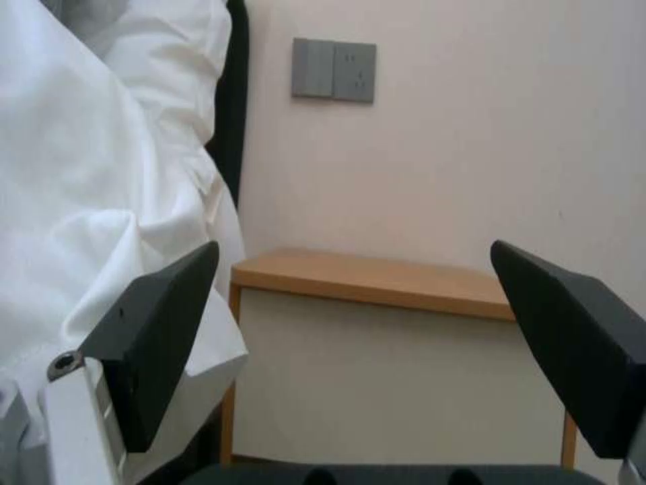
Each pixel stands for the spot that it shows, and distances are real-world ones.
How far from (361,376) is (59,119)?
310mm

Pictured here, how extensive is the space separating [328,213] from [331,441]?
15.90 inches

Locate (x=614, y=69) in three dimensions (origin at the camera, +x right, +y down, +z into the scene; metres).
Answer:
(0.562, -0.250, 0.628)

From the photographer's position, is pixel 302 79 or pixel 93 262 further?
pixel 302 79

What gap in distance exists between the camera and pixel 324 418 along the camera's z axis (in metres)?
0.372

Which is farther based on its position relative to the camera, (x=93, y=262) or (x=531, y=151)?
(x=531, y=151)

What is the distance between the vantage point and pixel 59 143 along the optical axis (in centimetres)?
14.9

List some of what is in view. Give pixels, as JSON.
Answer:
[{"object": "table", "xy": [376, 279]}]

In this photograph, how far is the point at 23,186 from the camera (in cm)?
13.3

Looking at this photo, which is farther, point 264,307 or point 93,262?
point 264,307

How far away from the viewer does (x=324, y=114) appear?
2.312 ft

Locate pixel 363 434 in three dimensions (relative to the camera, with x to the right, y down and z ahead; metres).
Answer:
(0.045, 0.161, 0.366)

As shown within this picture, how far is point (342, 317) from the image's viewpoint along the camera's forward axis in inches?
14.33

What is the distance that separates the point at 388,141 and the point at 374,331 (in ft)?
1.350

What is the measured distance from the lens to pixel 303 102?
0.709 meters

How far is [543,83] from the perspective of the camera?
2.120 feet

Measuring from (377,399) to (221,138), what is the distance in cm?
48.9

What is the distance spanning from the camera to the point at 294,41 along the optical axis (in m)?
0.704
